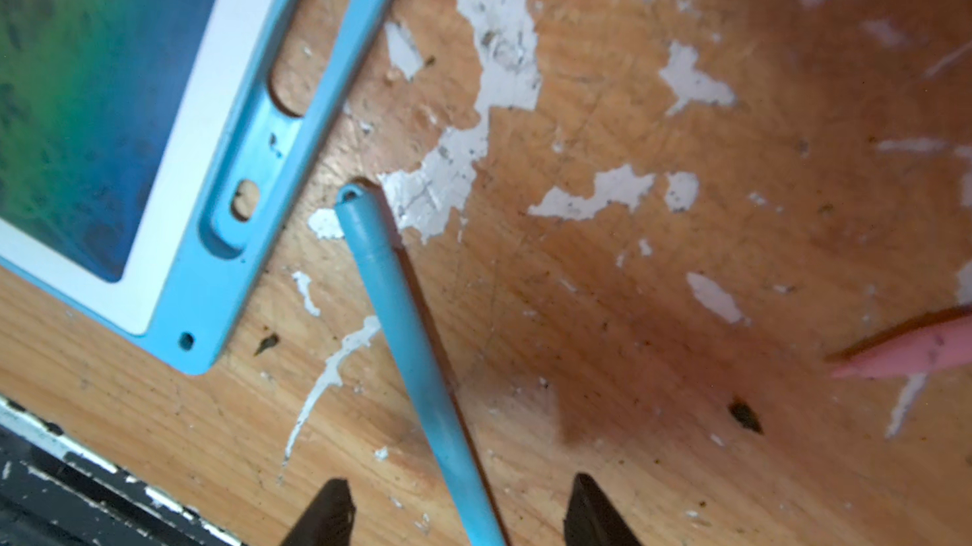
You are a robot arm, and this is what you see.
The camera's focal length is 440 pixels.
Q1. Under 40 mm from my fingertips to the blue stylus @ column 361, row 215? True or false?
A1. False.

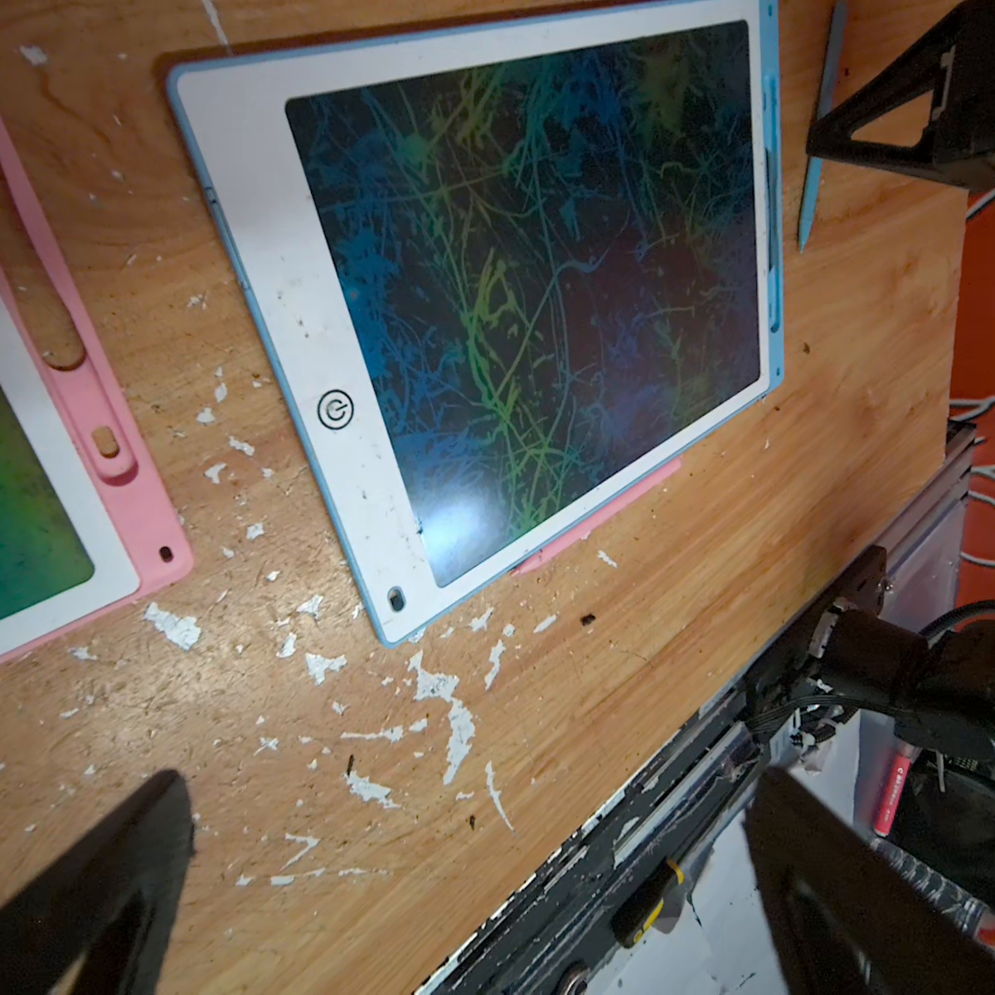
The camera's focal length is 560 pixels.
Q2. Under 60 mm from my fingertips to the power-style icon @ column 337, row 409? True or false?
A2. False.

